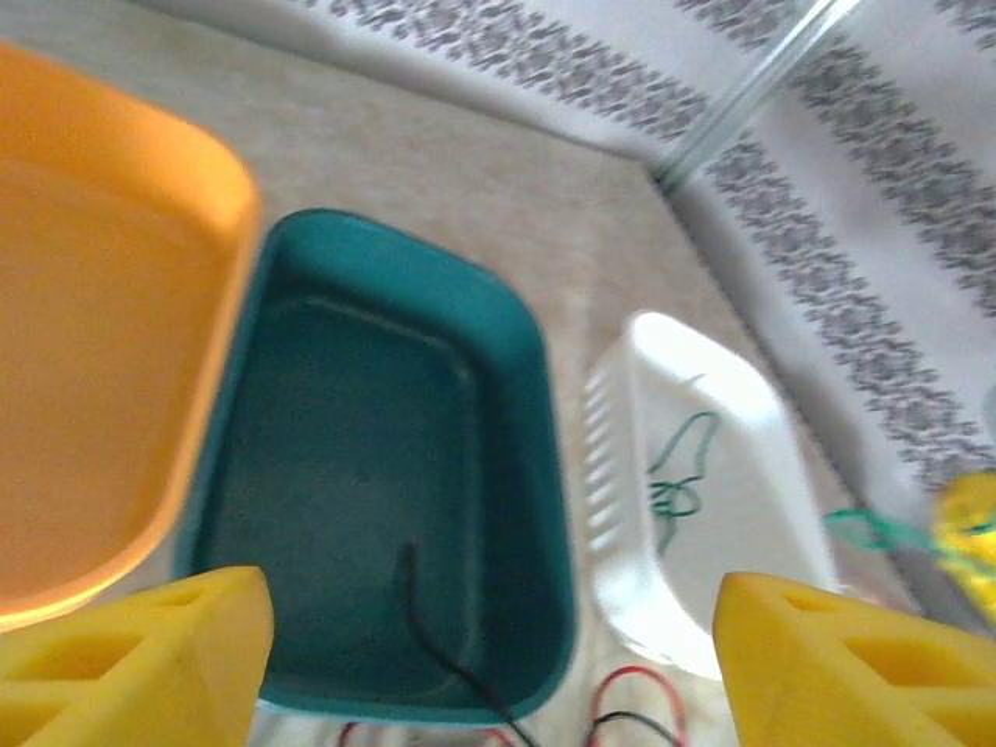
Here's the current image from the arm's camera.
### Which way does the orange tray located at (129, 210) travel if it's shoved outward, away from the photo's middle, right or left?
Left.

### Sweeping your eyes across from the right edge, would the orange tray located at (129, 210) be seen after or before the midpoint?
After.

